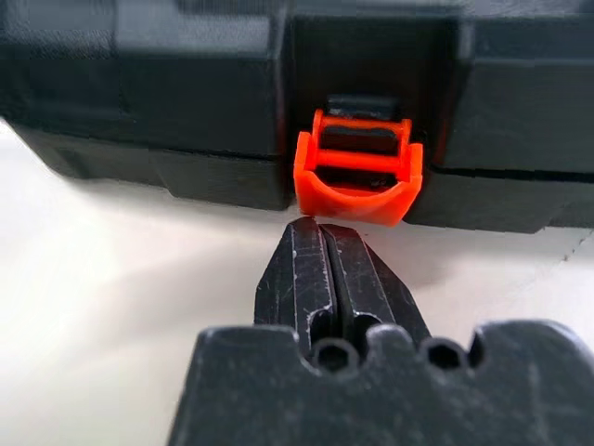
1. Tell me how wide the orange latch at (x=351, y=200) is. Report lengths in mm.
I'd estimate 28 millimeters.
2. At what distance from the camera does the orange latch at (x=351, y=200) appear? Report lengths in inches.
About 3.1 inches from the camera.
